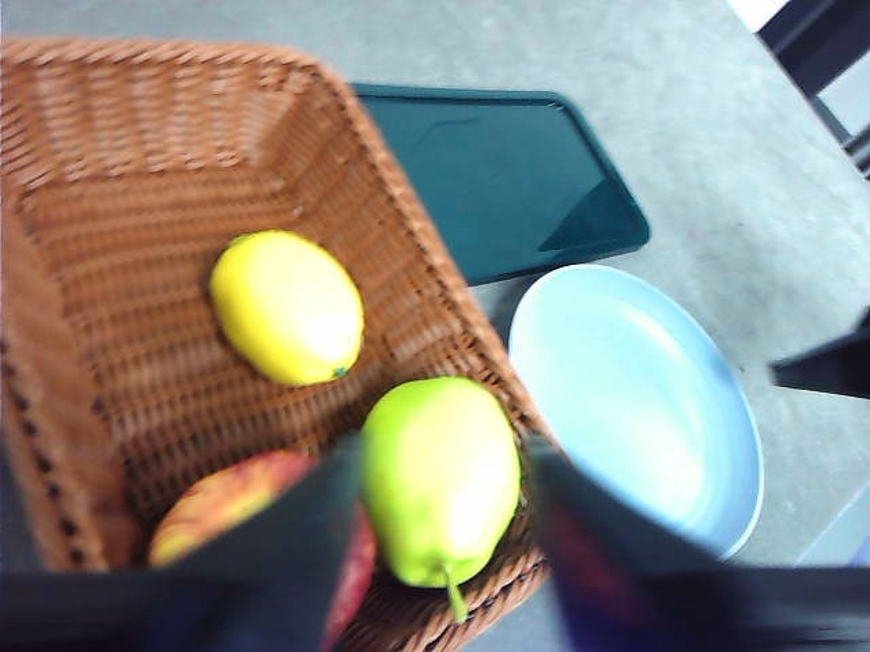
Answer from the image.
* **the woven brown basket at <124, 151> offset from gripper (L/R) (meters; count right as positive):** -0.160
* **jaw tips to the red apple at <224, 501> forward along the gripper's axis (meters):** 0.049
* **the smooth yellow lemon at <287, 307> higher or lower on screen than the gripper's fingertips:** higher
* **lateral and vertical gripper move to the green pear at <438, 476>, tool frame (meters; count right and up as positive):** (-0.003, -0.066)
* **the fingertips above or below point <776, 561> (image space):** above
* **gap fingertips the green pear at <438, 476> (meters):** 0.110
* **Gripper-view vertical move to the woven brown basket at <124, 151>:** up
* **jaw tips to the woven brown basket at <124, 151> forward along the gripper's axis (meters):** 0.205
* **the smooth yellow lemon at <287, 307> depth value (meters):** 0.260
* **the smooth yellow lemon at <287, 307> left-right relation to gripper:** left
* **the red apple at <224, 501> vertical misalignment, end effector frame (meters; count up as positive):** -0.049
